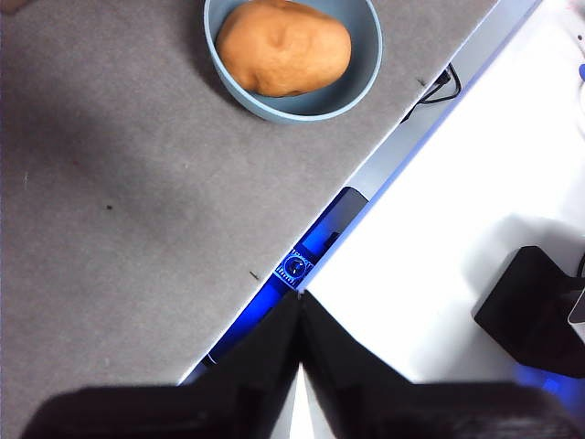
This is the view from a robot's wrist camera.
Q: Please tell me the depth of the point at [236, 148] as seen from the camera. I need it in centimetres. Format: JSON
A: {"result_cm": 30.7}
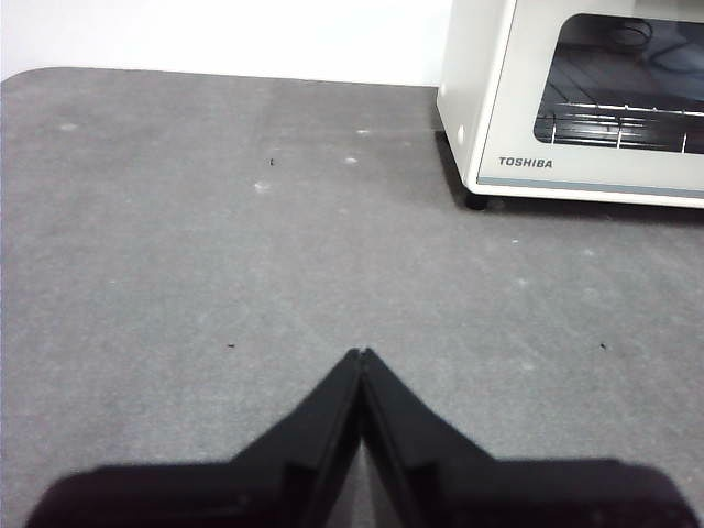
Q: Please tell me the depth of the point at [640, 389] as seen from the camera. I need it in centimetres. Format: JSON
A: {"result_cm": 27.0}
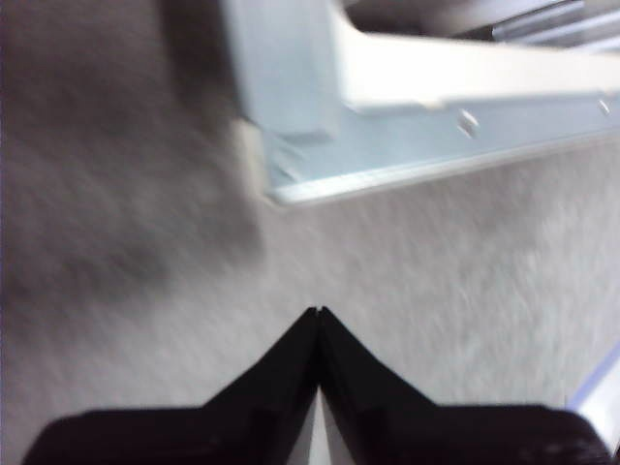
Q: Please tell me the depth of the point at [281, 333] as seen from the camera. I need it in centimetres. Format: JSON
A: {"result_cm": 17.1}
